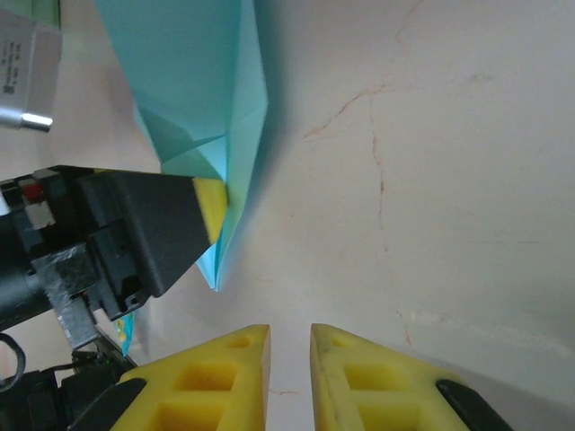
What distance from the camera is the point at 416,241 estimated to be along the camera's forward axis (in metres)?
0.122

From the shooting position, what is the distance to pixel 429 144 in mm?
114

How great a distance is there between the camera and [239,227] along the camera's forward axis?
0.203 m

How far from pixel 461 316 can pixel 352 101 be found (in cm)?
8.4

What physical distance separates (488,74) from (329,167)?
0.214 feet

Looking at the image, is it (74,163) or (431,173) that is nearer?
(431,173)

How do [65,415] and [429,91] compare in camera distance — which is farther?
[65,415]

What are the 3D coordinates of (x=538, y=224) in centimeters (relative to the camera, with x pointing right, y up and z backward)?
(6.8, -0.3, -9.4)

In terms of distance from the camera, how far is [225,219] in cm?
19.3

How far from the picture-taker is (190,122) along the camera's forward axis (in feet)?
0.628

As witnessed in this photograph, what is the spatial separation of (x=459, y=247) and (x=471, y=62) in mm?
55

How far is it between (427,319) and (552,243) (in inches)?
1.86

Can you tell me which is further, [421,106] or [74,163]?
[74,163]

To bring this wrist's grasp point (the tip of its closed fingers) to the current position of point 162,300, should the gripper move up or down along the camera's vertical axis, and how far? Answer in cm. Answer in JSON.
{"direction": "down", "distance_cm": 4.2}

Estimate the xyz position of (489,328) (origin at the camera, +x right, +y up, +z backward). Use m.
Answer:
(0.063, -0.035, -0.108)

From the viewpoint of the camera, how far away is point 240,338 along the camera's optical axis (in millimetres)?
81

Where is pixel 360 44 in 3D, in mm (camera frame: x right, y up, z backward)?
(27, 62, -127)

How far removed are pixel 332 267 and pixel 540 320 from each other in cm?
7.6

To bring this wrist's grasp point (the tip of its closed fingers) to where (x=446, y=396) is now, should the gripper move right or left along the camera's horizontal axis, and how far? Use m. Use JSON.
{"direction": "right", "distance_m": 0.026}

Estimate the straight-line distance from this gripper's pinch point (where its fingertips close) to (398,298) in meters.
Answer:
0.055

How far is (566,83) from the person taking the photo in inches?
3.38

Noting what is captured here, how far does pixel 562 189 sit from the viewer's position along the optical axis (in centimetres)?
9.0

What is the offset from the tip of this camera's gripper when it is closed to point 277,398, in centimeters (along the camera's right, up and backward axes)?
(-0.6, -7.1, -10.7)

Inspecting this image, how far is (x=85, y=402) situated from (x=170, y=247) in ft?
1.168

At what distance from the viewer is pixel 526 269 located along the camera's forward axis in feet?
0.323

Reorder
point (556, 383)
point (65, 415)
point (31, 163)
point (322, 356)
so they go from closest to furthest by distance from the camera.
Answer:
point (322, 356)
point (556, 383)
point (65, 415)
point (31, 163)

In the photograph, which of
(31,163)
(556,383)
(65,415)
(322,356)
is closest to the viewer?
(322,356)
